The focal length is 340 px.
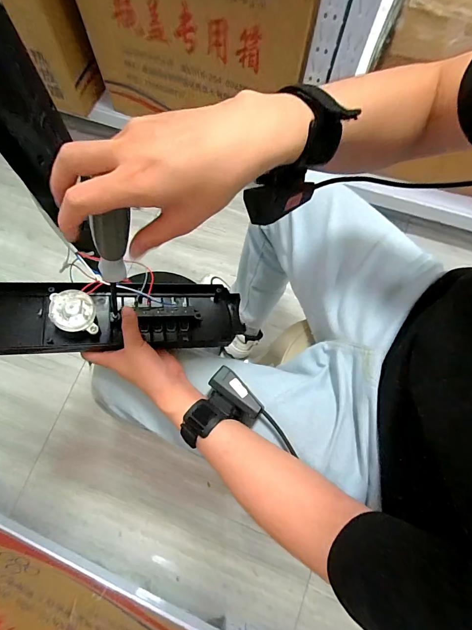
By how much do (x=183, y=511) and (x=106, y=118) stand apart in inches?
54.08

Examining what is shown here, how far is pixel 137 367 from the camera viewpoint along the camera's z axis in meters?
0.381

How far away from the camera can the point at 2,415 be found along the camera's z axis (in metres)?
0.988

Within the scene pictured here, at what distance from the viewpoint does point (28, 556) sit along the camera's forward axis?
644 mm

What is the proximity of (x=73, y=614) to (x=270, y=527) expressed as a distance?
0.540 metres

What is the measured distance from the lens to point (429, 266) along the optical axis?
50.6 centimetres

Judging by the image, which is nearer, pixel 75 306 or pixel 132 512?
pixel 75 306

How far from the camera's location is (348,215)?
1.841 feet

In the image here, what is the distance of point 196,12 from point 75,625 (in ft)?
4.357

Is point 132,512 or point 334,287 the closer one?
point 334,287

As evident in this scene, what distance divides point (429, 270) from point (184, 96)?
0.998 m

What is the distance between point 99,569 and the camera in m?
0.726

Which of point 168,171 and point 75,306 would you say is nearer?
point 168,171

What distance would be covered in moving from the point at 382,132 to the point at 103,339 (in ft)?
1.216

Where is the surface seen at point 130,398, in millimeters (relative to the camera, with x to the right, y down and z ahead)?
(-143, 115, 438)

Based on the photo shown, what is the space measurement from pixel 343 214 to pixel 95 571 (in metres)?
0.920

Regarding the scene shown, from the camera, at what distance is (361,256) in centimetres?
52.3

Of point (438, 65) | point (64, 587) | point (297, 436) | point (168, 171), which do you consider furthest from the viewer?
point (64, 587)

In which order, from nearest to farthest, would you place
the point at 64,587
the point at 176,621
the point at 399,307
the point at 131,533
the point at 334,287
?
the point at 399,307 < the point at 334,287 < the point at 64,587 < the point at 176,621 < the point at 131,533

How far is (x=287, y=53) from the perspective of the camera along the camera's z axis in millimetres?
885

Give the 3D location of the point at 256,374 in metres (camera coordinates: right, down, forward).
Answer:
(0.027, 0.085, 0.463)

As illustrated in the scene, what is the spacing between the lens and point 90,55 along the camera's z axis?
1.169 m

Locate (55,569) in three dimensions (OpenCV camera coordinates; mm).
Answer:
(-390, 551, 647)
